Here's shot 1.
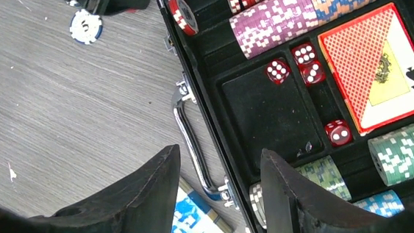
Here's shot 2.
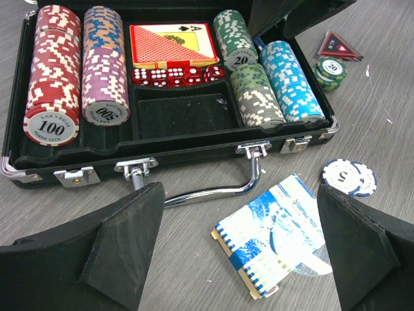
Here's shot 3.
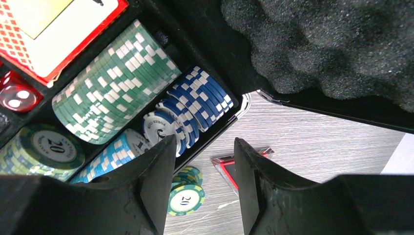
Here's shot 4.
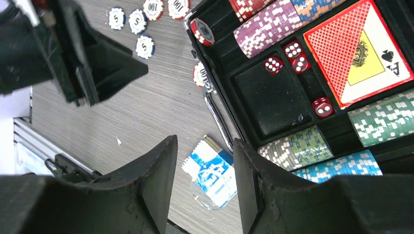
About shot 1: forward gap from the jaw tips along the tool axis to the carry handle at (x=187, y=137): 0.107 meters.
